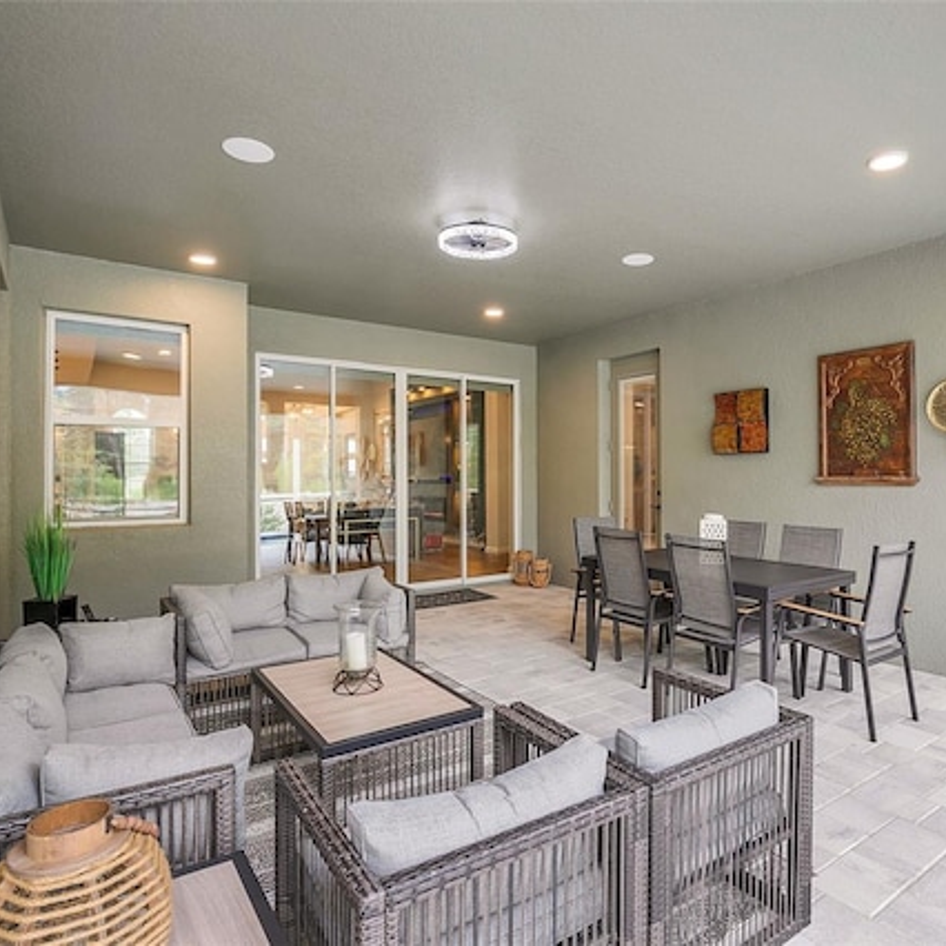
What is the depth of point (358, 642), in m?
2.72
